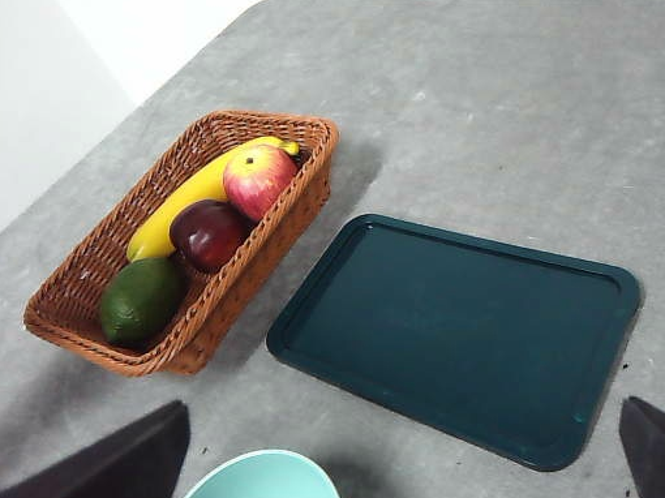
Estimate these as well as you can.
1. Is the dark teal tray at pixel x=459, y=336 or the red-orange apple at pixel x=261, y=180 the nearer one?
dark teal tray
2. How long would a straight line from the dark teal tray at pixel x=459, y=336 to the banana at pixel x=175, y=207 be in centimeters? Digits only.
31.2
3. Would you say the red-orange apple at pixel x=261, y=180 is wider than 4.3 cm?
yes
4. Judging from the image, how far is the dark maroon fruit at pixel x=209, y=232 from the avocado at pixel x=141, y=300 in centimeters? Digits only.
8.0
